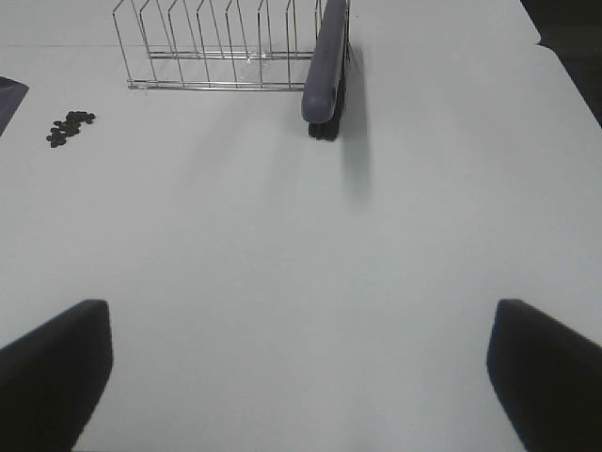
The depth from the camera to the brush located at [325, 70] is 43.3 cm.
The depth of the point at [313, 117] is 39.7 cm.
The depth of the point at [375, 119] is 59.4 cm.
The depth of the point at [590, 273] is 41.8 cm.
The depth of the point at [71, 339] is 10.0 cm.
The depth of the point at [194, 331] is 39.2 cm.
